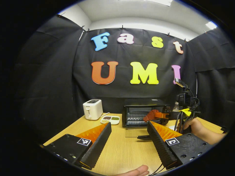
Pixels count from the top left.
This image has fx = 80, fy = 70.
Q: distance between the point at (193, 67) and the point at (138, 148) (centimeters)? Roughly 125 cm.
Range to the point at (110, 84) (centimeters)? Roughly 83 cm.
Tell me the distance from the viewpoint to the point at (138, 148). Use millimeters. Roughly 253 mm.
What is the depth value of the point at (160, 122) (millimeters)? Roughly 430 mm.
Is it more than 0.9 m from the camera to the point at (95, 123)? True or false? False.
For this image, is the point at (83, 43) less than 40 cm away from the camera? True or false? False.
